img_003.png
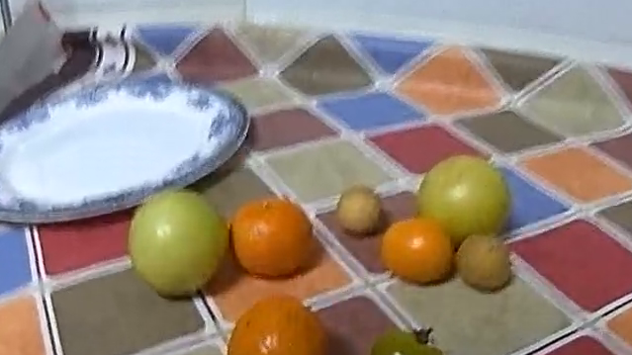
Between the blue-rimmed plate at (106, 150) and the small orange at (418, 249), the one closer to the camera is the small orange.
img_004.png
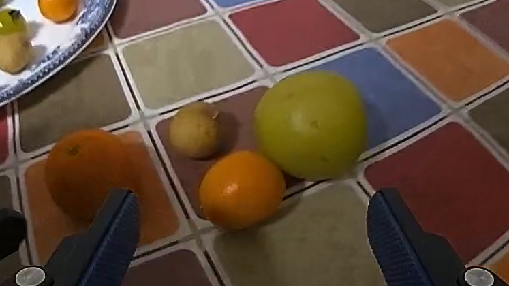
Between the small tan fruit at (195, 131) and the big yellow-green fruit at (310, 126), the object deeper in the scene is the small tan fruit.
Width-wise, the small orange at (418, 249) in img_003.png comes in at 37 mm.
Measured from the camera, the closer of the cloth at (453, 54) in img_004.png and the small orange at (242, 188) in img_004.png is the small orange.
